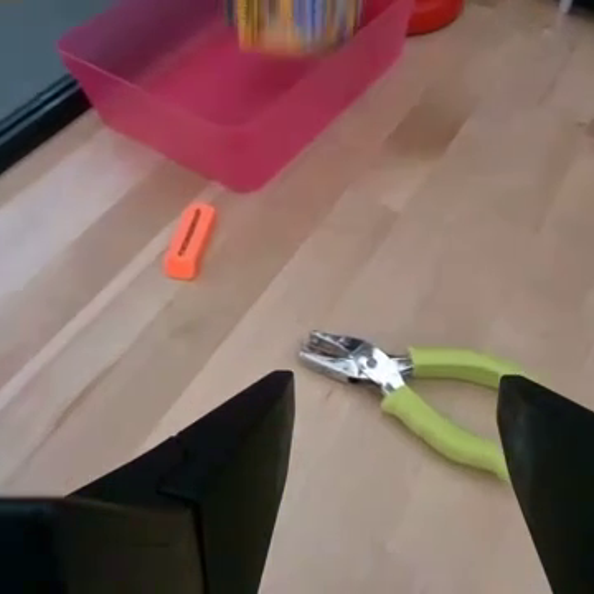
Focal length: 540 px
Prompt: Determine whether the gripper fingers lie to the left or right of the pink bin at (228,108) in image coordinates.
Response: Right.

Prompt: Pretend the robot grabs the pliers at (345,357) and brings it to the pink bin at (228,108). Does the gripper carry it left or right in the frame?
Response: Left.

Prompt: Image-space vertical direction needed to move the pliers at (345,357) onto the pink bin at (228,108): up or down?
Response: Up.

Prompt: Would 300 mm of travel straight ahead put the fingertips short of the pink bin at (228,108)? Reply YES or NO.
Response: YES.

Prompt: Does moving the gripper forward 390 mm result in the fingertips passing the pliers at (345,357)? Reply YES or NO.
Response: YES.

